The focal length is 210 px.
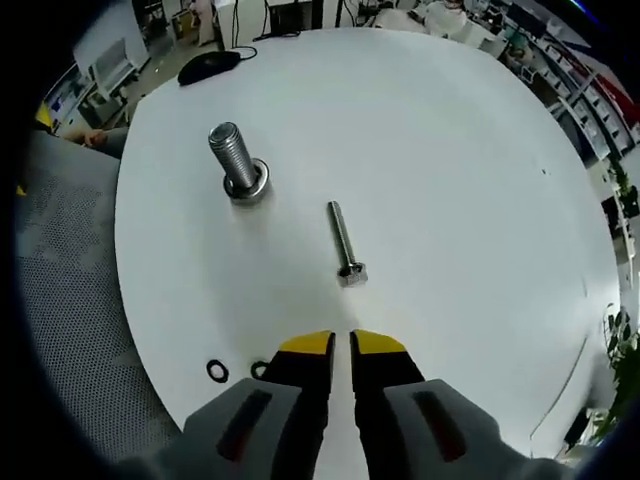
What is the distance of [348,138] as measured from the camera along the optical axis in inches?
7.06

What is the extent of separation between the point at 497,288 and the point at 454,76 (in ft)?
1.225

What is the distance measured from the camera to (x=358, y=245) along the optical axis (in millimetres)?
150

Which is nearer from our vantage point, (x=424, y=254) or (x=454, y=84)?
(x=424, y=254)

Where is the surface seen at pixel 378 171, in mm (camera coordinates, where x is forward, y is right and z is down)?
(171, 37, -56)

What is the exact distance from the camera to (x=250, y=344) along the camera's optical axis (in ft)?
0.407

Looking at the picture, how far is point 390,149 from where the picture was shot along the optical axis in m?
0.180

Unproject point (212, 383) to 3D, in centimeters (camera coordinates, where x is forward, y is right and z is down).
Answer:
(11.0, -9.2, 11.0)

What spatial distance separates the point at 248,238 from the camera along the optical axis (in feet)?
0.478

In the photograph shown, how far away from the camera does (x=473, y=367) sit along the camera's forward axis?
0.127 m

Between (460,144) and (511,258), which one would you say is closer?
(511,258)

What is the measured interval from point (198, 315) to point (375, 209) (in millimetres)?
158

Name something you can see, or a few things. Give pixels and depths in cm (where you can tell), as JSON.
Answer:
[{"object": "white table", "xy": [450, 180], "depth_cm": 17.6}, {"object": "black mouse", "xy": [206, 65]}, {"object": "threaded stud", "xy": [232, 155], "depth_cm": 10.6}, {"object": "loose bolt", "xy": [344, 240], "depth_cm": 14.7}]

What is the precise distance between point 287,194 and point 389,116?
140 mm

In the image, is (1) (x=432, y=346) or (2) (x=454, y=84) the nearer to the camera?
(1) (x=432, y=346)

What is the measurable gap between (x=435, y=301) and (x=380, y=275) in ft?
0.161

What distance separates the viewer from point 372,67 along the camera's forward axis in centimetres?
23.0

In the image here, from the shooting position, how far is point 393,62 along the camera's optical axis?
244 millimetres
